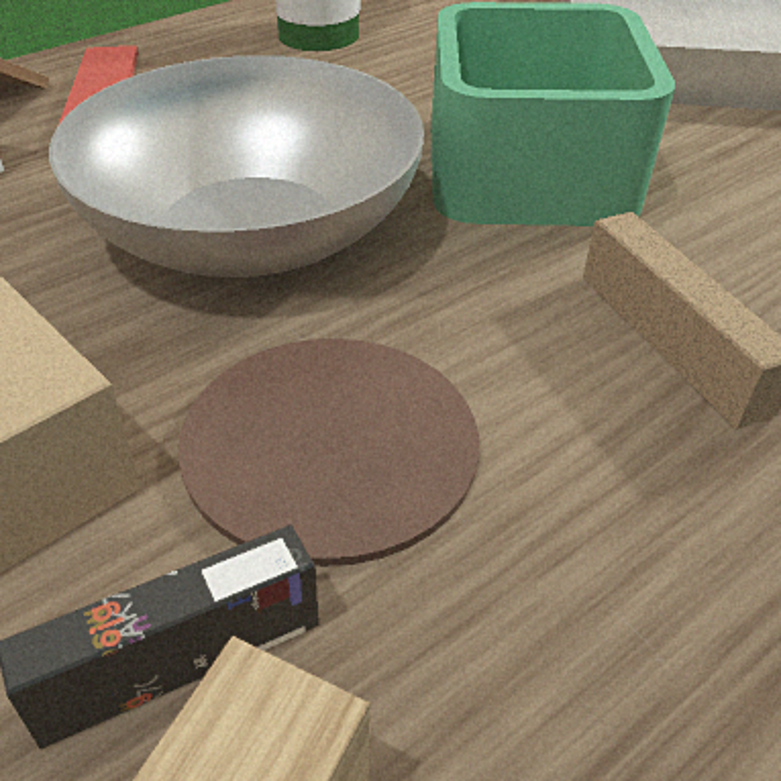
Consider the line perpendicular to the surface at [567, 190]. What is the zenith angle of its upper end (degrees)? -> 90
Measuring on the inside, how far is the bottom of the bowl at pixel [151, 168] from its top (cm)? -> 4
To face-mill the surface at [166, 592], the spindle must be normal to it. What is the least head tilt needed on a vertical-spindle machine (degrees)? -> 0
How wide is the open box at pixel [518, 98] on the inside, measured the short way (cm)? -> 8
